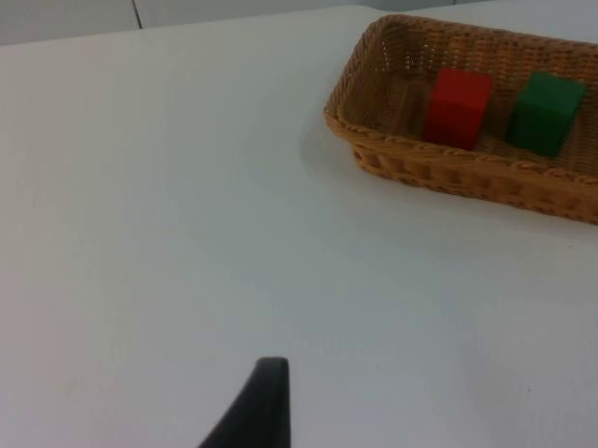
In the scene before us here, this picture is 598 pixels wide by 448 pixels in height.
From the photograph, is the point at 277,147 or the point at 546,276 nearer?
the point at 546,276

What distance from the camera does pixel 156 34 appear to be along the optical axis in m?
0.721

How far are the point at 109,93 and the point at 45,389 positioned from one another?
0.344 meters

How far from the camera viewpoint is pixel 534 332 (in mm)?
437

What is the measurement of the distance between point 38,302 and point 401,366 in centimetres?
28.7

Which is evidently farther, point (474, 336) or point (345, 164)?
point (345, 164)

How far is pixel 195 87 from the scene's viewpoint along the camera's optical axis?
650 mm

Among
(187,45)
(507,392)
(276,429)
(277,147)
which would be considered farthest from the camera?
(187,45)

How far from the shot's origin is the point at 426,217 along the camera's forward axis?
514 mm

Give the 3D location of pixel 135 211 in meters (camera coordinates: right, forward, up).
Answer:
(-0.146, 0.532, 0.011)

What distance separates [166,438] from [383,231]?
23.9 centimetres

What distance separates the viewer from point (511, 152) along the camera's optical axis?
547 millimetres

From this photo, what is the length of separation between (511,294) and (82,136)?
433mm

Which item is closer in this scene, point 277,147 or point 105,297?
point 105,297

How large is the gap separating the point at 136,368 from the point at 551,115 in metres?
0.396

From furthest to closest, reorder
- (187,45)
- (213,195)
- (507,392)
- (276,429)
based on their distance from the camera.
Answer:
(187,45) → (213,195) → (507,392) → (276,429)

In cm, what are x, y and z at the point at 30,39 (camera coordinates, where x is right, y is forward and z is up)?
(-32.0, 71.8, 22.0)

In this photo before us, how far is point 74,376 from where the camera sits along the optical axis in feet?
1.406

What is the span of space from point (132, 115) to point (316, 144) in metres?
0.197

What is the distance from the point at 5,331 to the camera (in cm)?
45.6

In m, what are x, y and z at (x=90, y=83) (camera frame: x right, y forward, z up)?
(-0.230, 0.661, 0.155)

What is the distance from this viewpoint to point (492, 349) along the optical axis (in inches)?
16.88

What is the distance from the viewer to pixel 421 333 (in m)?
0.439
